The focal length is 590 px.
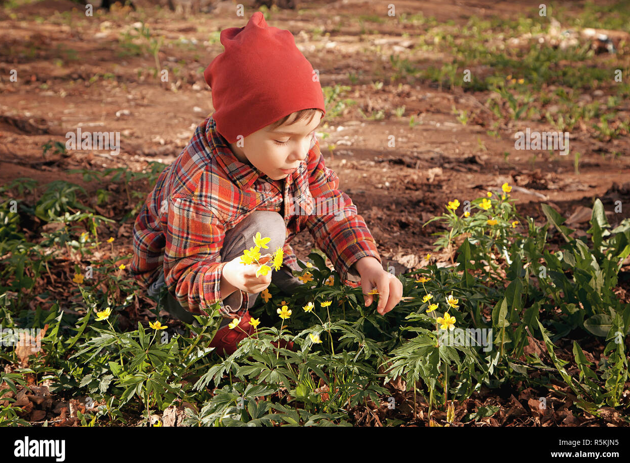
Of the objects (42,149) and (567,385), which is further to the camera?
(42,149)

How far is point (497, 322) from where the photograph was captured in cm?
239

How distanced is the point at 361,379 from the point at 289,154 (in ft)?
2.96

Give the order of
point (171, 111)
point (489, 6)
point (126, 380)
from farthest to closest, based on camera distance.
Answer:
point (489, 6) > point (171, 111) > point (126, 380)

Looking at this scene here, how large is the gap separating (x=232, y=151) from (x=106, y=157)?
3.13 metres

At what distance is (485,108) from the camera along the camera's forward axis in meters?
6.83

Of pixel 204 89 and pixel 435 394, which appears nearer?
pixel 435 394

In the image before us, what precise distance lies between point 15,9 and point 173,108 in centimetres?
1347

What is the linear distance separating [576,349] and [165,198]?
178cm

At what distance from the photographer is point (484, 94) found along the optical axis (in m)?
7.43

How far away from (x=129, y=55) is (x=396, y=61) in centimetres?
452

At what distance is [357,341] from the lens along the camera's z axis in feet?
7.70

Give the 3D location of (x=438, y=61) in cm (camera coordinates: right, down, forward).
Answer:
(199, -274, 951)

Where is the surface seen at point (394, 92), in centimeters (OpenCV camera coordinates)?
(101, -176, 749)

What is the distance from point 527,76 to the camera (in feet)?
27.1

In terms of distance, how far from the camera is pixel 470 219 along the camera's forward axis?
10.6ft

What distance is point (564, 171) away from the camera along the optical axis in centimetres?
500

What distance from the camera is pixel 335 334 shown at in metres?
2.67

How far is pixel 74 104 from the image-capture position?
287 inches

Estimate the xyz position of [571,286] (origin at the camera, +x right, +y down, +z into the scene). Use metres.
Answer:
(1.20, 0.26, 2.77)

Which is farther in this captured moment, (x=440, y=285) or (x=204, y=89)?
(x=204, y=89)

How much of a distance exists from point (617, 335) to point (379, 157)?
126 inches

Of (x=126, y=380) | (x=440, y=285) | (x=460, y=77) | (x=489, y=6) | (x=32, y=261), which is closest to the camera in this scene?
(x=126, y=380)
